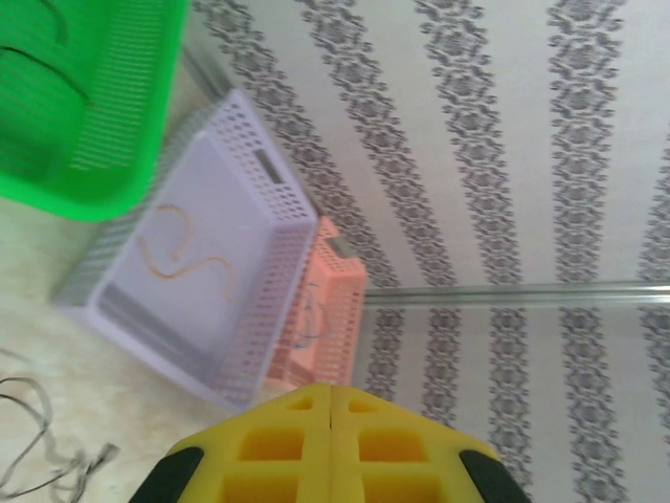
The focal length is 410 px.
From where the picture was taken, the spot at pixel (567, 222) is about seventy centimetres away.
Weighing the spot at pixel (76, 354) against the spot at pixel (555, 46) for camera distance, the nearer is the spot at pixel (76, 354).
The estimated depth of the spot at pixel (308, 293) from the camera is eighty centimetres.
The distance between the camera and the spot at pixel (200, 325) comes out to fifty-five centimetres.
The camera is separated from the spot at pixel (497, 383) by eighty-two centimetres.
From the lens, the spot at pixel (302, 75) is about fifty-eight centimetres away.
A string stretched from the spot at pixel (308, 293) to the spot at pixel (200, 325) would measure twenty-nine centimetres.
